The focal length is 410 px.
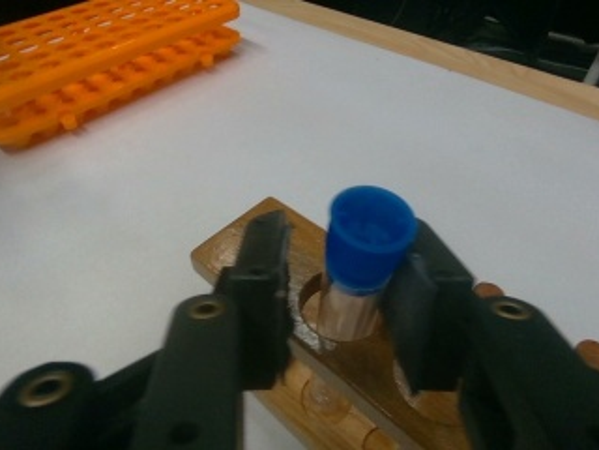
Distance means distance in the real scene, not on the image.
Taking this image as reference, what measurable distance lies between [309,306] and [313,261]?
0.014 m

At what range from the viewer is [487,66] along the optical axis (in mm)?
420

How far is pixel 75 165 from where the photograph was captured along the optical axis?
0.953ft

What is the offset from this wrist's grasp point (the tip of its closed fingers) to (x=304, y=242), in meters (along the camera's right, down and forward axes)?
(-0.006, -0.001, 0.002)

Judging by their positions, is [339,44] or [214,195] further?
[339,44]

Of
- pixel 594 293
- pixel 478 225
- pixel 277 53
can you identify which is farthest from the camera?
pixel 277 53

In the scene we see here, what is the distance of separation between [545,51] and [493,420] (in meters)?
2.155

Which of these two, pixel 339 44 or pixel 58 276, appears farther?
pixel 339 44

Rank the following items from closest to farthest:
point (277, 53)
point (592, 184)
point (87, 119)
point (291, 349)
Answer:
point (291, 349) → point (592, 184) → point (87, 119) → point (277, 53)

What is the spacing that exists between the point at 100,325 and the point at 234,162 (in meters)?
0.140

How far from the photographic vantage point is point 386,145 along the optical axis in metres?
0.298

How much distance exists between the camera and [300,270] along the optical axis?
9.9cm

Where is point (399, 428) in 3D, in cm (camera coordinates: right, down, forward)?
(2.0, 4.2, 8.3)

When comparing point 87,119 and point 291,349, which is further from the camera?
point 87,119

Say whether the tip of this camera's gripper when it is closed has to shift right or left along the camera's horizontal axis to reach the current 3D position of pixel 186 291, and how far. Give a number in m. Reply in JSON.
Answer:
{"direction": "left", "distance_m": 0.067}

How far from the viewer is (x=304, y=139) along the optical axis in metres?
0.306

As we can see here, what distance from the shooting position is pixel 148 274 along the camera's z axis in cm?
22.2

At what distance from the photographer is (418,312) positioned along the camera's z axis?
73mm

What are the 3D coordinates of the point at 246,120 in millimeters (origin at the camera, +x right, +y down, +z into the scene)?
(-43, -83, 325)

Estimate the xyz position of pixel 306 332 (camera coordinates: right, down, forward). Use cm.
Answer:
(0.1, 2.3, 8.9)

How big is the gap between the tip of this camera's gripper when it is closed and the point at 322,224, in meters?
0.134

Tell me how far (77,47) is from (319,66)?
206 mm

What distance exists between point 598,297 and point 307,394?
6.20 inches

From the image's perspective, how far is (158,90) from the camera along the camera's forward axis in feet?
1.184

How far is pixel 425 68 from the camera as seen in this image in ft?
1.237

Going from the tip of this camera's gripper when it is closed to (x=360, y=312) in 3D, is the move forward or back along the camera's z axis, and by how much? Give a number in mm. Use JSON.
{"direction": "back", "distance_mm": 34}

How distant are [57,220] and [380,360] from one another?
0.240 m
